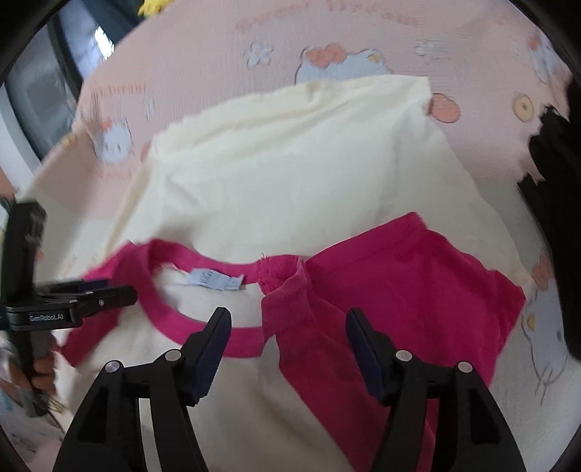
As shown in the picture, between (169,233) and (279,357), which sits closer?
(279,357)

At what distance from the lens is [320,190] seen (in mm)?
221

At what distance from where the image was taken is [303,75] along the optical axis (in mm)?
279

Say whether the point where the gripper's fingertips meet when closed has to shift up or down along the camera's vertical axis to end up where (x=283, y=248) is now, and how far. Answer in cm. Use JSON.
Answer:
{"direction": "up", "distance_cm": 3.7}

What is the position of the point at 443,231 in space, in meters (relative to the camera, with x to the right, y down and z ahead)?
(0.142, -0.017, 0.170)

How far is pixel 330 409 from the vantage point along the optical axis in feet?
0.38

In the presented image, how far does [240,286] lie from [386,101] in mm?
318

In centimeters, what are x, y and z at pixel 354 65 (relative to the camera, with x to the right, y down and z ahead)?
(10.5, -29.4, 25.6)

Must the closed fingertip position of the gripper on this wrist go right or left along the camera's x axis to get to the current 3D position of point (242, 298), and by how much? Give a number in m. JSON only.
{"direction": "left", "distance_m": 0.041}

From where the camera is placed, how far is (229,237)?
0.733 feet

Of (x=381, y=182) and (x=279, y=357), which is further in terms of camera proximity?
(x=381, y=182)

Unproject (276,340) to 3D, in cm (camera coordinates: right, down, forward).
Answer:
(-0.9, 6.5, 15.1)

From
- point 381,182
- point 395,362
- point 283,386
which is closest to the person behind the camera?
point 395,362

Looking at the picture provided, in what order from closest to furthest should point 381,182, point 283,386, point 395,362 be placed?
point 395,362 < point 283,386 < point 381,182

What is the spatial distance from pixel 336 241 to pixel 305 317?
70 mm

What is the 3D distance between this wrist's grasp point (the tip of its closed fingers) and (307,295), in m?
0.03

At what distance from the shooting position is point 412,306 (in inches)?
5.70

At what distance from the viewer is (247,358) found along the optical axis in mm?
152

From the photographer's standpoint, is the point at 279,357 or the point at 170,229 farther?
the point at 170,229

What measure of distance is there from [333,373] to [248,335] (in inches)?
2.77

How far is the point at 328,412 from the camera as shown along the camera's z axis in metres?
0.12

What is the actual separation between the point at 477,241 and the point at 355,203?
0.422 feet

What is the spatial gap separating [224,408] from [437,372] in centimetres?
14.0

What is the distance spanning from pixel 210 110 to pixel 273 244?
298 millimetres

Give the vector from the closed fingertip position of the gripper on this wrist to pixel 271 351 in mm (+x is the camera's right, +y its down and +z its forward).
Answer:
(-13, 37, 19)

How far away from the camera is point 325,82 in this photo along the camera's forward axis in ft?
0.91

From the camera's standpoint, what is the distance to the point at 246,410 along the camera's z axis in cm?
12.5
